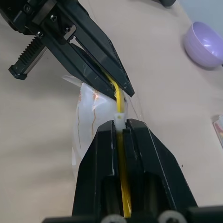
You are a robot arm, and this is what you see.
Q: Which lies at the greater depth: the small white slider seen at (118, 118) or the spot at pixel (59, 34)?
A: The spot at pixel (59, 34).
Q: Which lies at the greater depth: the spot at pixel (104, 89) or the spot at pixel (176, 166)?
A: The spot at pixel (104, 89).
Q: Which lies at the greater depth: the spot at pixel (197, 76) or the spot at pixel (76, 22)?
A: The spot at pixel (197, 76).
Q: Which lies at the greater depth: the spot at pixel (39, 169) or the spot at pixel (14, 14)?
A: The spot at pixel (39, 169).
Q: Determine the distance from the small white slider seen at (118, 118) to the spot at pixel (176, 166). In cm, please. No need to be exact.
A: 4 cm.
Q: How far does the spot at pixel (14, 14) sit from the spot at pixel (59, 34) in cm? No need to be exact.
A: 3 cm.
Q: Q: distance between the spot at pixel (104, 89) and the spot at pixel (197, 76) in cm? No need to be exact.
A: 41 cm.
